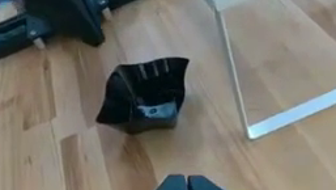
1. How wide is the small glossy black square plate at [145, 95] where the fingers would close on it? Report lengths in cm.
8.2 cm
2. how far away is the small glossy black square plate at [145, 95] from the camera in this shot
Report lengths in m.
0.443 m
